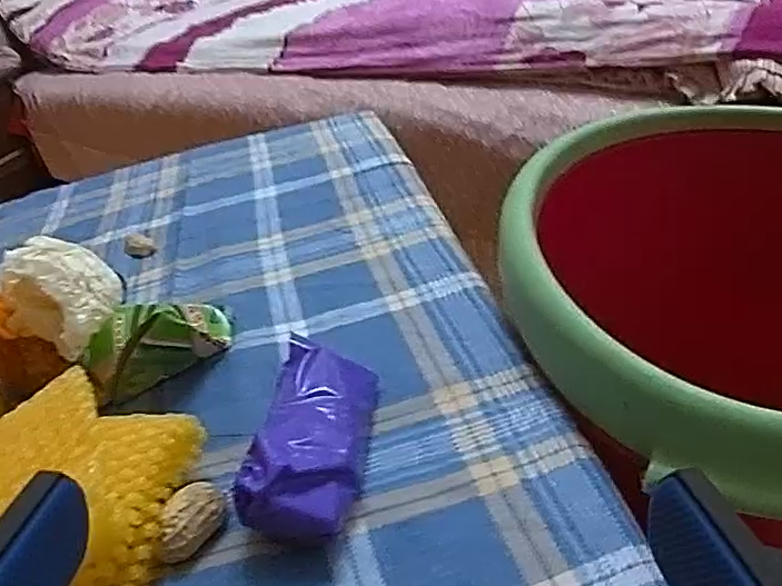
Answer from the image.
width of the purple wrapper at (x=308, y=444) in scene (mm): 33
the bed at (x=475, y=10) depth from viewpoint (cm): 85.3
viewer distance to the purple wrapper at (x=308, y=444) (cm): 19.1
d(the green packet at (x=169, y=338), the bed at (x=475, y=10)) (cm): 74.7
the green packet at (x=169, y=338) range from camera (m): 0.252
